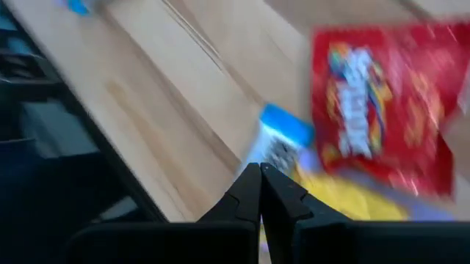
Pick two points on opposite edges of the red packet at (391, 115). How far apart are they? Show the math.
Physical size: about 7.8 cm
Opposite edges: (391, 27), (391, 184)
Size in the image = 184 - 27 = 157 px
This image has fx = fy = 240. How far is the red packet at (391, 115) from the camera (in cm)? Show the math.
Depth = focal length * physical size / size in the image = 240 * 7.8 / 157 = 11.9 cm
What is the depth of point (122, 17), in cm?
20.2
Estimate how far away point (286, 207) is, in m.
0.07
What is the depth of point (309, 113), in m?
0.14
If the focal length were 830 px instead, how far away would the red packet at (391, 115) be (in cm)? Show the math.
Depth = focal length * physical size / size in the image = 830 * 7.8 / 157 = 41.2 cm
